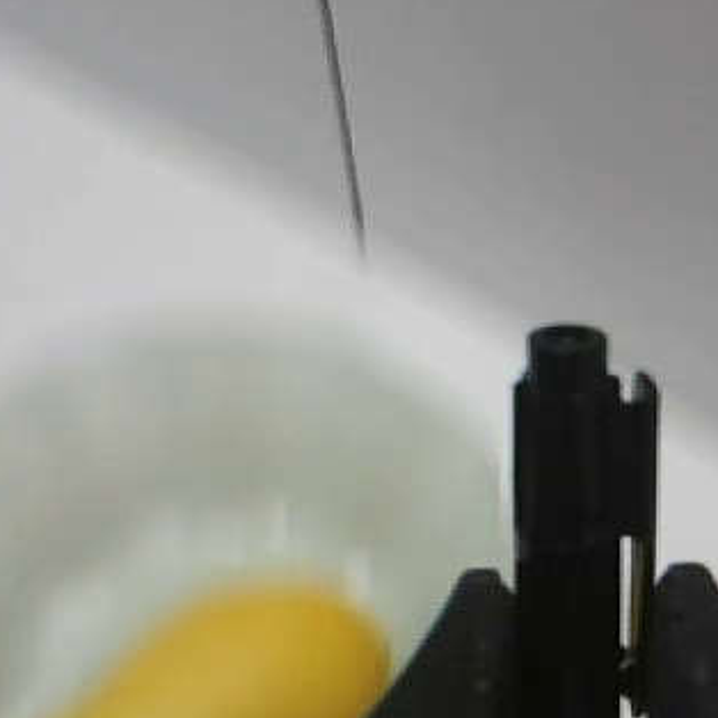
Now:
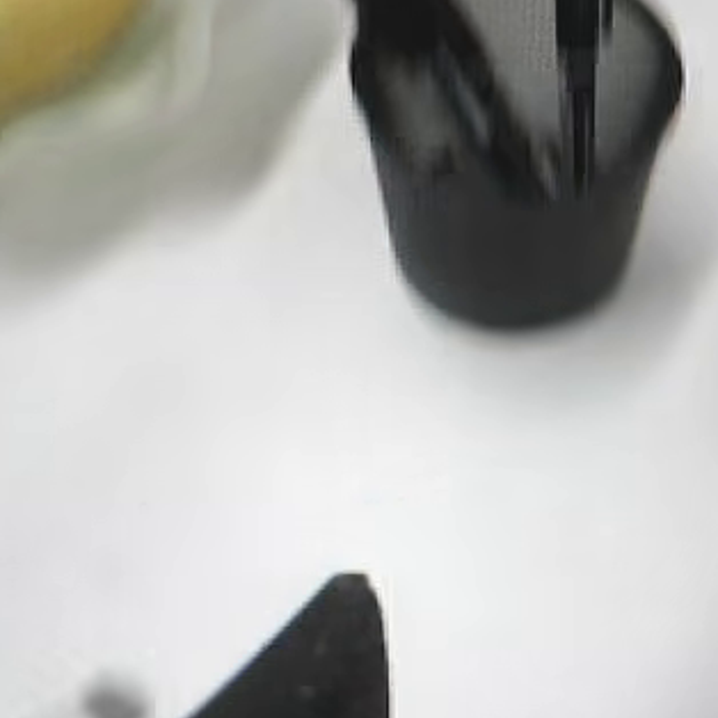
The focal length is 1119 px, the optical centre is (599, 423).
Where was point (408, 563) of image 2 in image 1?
out of view
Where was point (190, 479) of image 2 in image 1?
out of view
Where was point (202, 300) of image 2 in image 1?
out of view
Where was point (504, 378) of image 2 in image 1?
out of view
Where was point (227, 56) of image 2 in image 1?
out of view
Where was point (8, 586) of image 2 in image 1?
out of view
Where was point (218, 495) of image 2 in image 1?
out of view
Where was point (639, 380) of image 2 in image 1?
out of view
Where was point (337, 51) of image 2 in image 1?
out of view
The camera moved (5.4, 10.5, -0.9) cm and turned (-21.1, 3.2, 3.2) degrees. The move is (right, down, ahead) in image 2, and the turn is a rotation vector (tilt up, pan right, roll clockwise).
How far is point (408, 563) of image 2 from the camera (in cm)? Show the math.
In image 1: out of view, so can't triangulate
Estimated depth ~ 31.6 cm
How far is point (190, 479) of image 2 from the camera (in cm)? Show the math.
In image 1: out of view, so can't triangulate
Estimated depth ~ 31.7 cm
